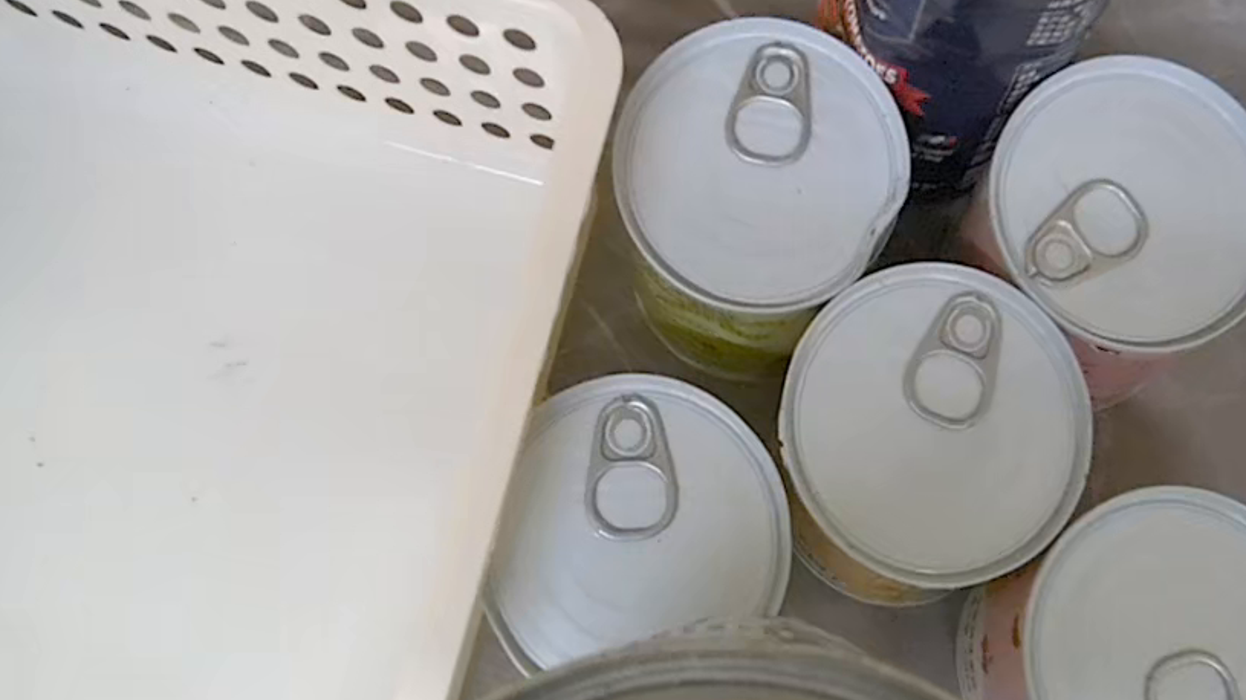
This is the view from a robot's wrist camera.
Compared to 100 mm, is the pink-labelled can at (1124, 211) wider?
Answer:
no
